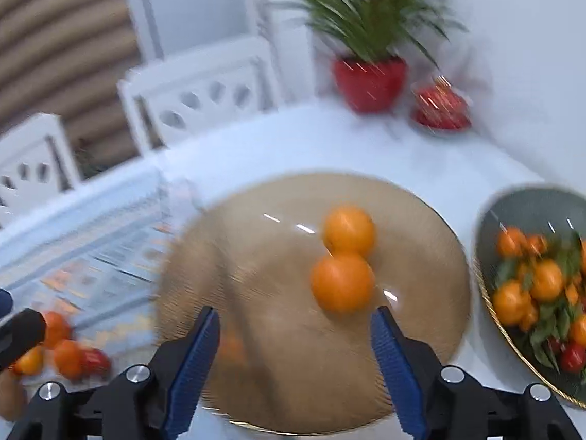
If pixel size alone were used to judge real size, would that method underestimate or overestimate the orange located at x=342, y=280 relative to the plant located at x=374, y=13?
overestimate

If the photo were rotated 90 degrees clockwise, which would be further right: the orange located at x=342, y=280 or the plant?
the plant

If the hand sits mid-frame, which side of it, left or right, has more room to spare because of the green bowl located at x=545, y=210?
left

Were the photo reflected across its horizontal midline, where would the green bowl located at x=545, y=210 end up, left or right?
right

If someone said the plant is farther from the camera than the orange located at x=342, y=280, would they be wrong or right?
right

